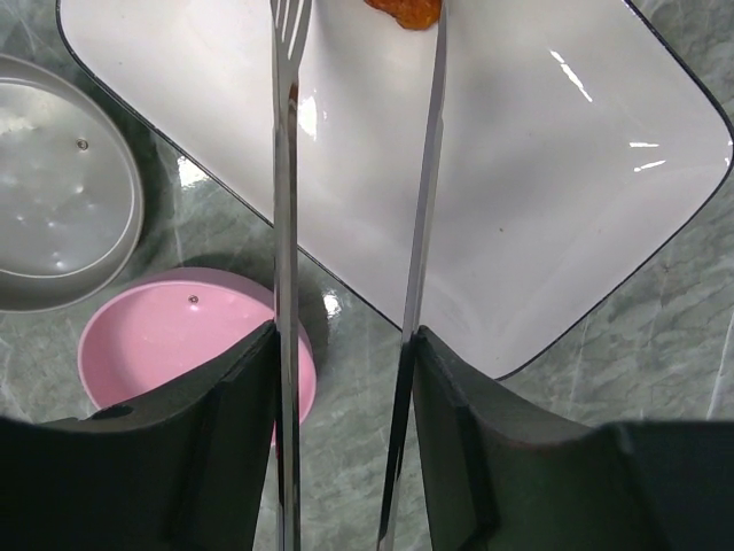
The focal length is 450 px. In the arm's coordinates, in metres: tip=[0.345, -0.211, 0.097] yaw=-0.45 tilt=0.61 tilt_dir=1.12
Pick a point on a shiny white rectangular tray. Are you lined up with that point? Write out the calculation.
Shiny white rectangular tray: pixel (587, 146)
Going straight down, the gripper lands at: (353, 285)
Error right in the image ≈ 0.104 m
Error up in the image ≈ 0.061 m
Image right, in the arm's axes = (cos(yaw), sin(yaw)) = (cos(-0.45), sin(-0.45)) = (0.900, -0.435)
Image up, in the arm's axes = (-sin(yaw), cos(yaw)) = (0.435, 0.900)
Move = error right · image right + error up · image up = 0.104 · (0.900, -0.435) + 0.061 · (0.435, 0.900) = (0.120, 0.010) m
New position = tip + move = (0.345, -0.211) + (0.120, 0.010) = (0.465, -0.201) m
Length of the move = √(0.120² + 0.010²) = 0.120 m
Lined up (within 0.02 m)? 0.120 ≥ 0.02, so no
